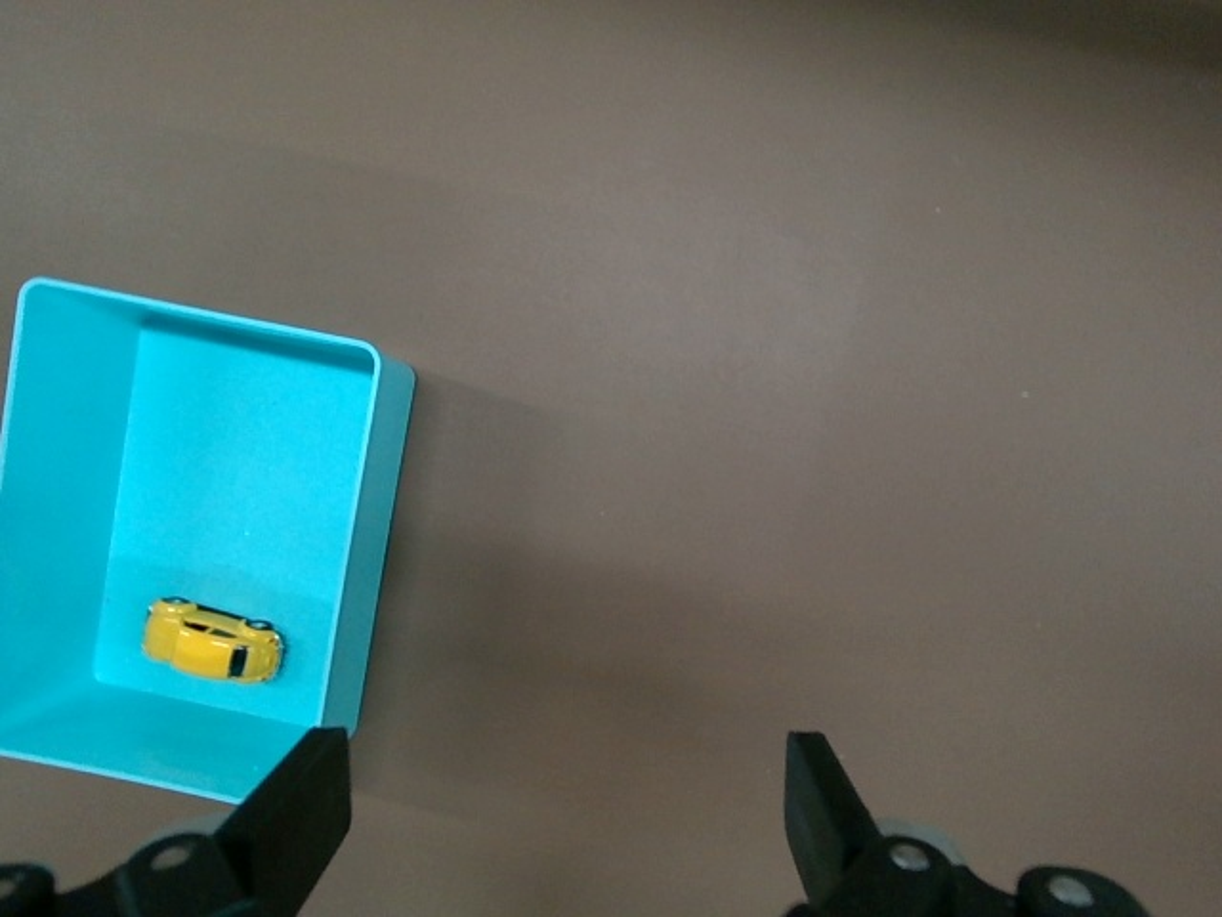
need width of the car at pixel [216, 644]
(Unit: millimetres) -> About 53 mm
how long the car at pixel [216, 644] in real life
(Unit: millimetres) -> About 104 mm
